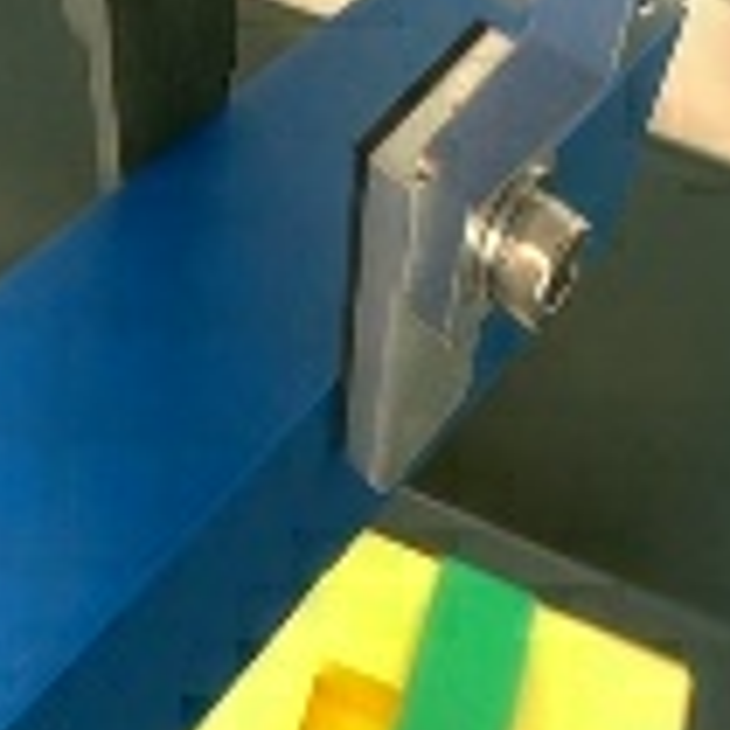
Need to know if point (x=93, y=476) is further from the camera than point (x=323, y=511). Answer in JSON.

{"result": false}

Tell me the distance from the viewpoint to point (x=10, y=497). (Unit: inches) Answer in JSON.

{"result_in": 4.3}

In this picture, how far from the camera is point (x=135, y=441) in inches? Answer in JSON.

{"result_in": 4.6}

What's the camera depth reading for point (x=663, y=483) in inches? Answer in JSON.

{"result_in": 18.6}

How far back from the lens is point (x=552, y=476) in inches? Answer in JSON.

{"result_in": 19.2}

